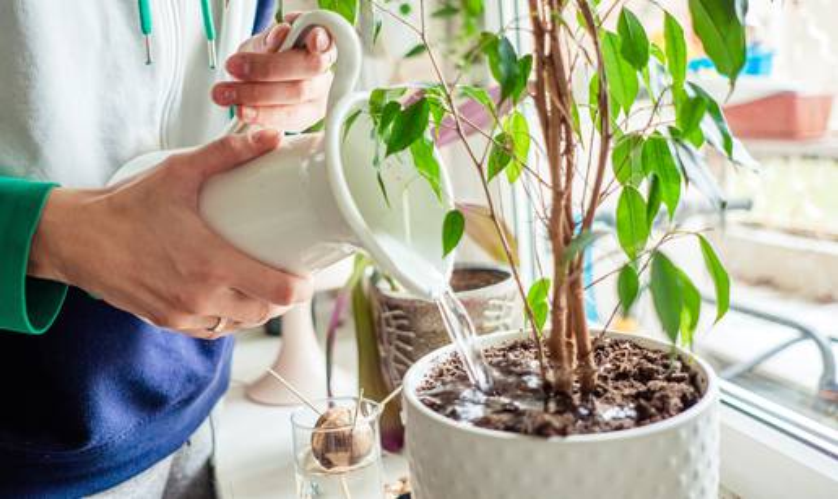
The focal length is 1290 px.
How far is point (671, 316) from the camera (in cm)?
69.5
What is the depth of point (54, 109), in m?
0.988
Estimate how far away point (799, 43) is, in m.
1.082
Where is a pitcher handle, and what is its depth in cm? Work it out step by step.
Pixel: (341, 44)
Opposite edges: (234, 132), (351, 25)
Apparent span = sqrt((351 - 234)**2 + (132 - 25)**2) = 159 px
Real span ~ 10.0 cm
Depth = focal length * real span / apparent span = 1290 * 10.0 / 159 = 81.1 cm
